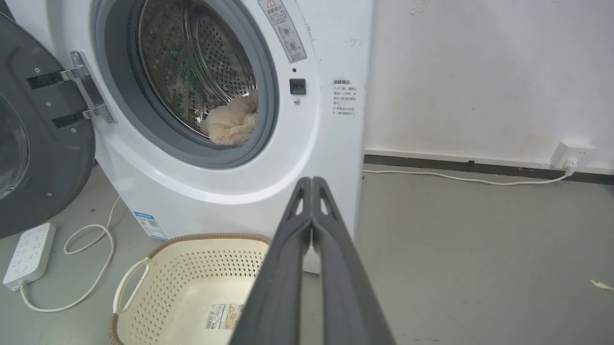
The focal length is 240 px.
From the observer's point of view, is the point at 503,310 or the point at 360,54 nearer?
the point at 360,54

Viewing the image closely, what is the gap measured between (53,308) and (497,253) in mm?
1196

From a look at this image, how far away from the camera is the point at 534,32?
0.607 meters

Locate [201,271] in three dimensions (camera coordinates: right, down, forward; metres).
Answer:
(-0.265, 0.259, 0.593)

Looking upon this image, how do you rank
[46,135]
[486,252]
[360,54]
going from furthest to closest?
1. [486,252]
2. [46,135]
3. [360,54]

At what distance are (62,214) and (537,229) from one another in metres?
1.650

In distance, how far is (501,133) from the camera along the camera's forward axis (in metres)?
0.777

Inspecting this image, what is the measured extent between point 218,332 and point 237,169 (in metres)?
0.369

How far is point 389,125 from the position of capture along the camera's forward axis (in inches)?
34.67

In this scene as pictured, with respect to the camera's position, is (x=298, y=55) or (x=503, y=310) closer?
(x=298, y=55)

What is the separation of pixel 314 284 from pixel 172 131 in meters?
0.489

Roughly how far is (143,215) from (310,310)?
0.511m

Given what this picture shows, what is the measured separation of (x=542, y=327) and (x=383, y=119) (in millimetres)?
700

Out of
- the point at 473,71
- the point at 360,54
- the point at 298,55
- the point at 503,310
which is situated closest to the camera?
the point at 360,54

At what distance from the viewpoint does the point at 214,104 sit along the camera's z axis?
0.649 metres

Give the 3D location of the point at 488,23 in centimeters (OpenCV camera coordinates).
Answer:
(50.9, -41.1, 62.6)

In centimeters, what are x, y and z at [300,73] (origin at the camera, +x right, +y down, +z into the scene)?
(-0.7, -13.3, 32.0)

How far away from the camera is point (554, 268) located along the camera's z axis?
1.836 feet

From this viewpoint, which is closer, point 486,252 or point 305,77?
point 305,77

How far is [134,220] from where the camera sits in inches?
32.26

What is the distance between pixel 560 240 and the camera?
0.618 metres

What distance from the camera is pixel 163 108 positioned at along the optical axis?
0.519m

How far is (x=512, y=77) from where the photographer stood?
0.682 metres
